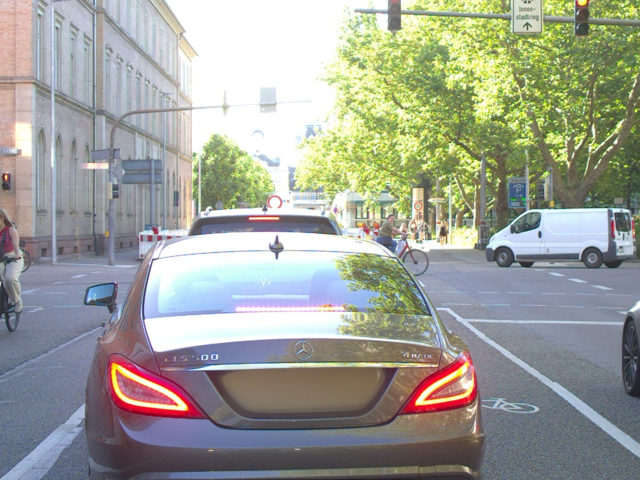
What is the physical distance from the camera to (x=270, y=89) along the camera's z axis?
157 ft

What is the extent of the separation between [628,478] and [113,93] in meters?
50.2

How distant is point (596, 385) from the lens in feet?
42.3

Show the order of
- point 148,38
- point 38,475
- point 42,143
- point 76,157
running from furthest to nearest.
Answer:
1. point 148,38
2. point 76,157
3. point 42,143
4. point 38,475

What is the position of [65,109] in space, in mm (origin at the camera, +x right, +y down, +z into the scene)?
(-8270, -4233, 44651)

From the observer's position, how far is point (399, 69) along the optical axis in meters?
70.5

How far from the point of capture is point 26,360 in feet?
49.9

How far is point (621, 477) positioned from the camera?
8224 millimetres

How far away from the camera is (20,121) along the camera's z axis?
44.4m

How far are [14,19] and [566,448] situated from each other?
37912mm

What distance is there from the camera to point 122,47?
5879 cm

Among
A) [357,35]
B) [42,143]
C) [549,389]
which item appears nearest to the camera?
[549,389]

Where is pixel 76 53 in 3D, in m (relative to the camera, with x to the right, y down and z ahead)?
(-8.88, -6.76, 50.06)

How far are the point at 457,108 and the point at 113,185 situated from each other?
17.9 metres

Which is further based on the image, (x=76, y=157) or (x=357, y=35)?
(x=357, y=35)

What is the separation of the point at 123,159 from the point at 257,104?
43.8 feet

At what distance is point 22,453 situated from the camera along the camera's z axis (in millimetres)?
9122

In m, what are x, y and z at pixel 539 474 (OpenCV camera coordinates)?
(1.33, 1.41, 8.33)

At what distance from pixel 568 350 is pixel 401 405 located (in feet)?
36.0

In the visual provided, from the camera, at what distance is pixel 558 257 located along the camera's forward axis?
4411 cm

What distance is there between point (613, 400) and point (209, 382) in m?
6.75

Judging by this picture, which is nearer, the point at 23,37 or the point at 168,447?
the point at 168,447

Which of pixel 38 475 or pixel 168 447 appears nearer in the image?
pixel 168 447
